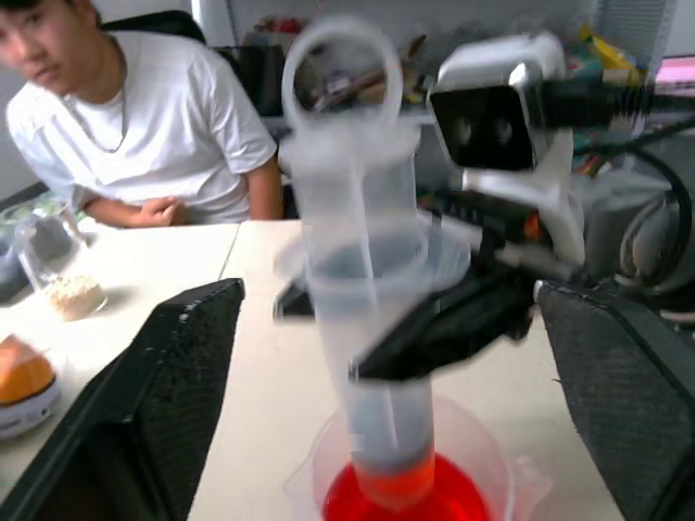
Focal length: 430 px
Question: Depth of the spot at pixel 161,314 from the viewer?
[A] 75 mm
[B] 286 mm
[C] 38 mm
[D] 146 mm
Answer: [A] 75 mm

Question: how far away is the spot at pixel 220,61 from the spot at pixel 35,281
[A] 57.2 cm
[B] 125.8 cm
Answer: [A] 57.2 cm

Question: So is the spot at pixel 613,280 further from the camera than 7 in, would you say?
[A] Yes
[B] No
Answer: [A] Yes

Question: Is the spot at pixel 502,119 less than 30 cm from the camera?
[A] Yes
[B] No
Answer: [A] Yes

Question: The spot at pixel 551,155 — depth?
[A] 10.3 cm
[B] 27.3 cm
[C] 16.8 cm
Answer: [C] 16.8 cm

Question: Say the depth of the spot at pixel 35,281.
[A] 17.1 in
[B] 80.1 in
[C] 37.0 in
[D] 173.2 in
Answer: [A] 17.1 in

